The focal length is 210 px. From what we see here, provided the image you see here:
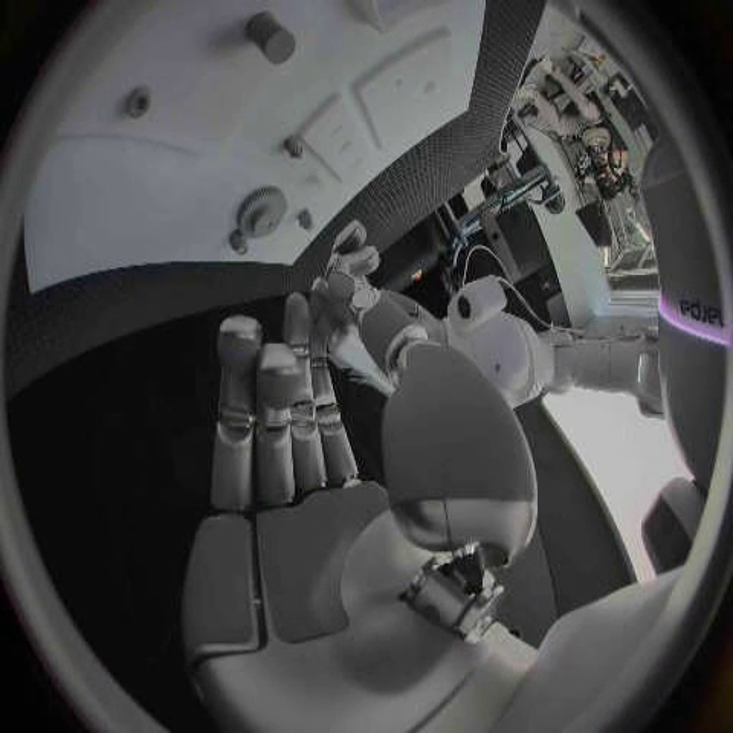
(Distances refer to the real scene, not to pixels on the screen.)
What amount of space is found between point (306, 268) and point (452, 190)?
45.8 cm

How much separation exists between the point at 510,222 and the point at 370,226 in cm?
92.0

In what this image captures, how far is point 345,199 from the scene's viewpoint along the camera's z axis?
0.284 meters

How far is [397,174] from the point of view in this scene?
0.968ft

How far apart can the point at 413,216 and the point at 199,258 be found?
21.17 inches

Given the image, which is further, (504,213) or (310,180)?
(504,213)

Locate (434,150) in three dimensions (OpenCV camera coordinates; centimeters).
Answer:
(12.9, -30.2, 26.9)

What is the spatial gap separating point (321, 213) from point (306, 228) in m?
0.047

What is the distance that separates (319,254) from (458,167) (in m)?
0.370

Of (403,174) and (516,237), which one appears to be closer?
(403,174)

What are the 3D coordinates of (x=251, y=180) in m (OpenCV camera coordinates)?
(-0.107, -0.144, 0.151)

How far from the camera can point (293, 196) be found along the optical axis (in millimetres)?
210

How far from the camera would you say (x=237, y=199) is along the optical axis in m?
0.157

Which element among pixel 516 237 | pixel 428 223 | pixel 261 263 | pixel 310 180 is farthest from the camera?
pixel 428 223

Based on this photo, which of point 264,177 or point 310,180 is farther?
point 310,180

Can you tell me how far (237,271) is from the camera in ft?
0.858

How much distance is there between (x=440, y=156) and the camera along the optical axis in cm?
29.5

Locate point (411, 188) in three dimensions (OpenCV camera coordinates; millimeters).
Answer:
(108, -302, 367)

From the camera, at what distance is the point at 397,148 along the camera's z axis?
0.749 ft

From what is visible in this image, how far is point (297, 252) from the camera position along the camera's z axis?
13.25 inches

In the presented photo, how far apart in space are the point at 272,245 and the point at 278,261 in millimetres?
53

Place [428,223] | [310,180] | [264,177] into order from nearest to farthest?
[264,177]
[310,180]
[428,223]

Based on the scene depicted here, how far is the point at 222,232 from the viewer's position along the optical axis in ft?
0.585
